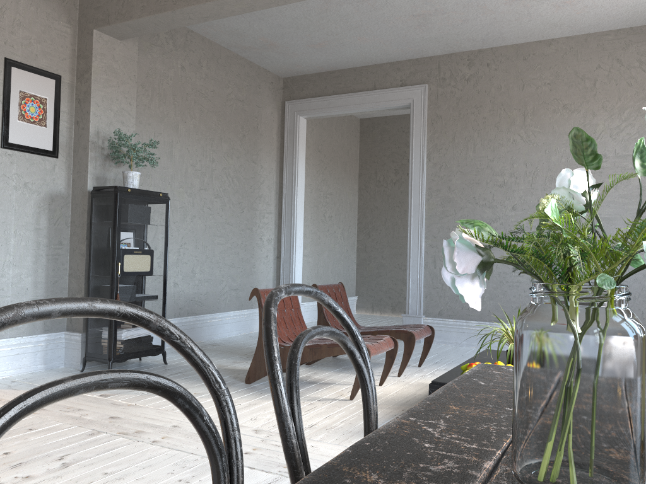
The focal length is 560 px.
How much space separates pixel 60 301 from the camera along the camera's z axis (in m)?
0.63

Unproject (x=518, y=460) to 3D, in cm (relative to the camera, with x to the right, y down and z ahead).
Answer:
(18, 23, 59)

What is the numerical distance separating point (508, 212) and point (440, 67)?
185 cm

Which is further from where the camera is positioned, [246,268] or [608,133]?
[246,268]

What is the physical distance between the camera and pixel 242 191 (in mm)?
6669

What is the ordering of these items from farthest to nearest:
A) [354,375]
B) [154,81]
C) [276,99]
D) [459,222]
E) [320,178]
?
1. [320,178]
2. [276,99]
3. [154,81]
4. [354,375]
5. [459,222]

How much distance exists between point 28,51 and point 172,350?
9.41ft

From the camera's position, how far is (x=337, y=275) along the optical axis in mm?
8850

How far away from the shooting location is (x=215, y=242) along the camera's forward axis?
625 cm

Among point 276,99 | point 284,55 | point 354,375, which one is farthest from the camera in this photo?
point 276,99

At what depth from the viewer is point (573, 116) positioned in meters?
5.73

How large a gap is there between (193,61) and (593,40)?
4131 millimetres

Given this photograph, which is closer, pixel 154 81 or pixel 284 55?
pixel 154 81

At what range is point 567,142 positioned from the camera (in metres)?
5.75

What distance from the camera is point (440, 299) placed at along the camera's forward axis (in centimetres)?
631

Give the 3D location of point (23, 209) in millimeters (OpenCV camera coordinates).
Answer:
(-2480, -249, 4276)

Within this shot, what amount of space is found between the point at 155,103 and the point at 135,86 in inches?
18.5

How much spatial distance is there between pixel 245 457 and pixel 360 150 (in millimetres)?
7313

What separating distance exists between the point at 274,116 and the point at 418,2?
2.71m

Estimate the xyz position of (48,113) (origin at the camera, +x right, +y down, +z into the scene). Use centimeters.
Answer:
(-237, -102, 445)

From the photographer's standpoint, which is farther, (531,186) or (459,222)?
(531,186)

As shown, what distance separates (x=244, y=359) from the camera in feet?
16.7

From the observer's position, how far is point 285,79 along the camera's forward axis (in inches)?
290
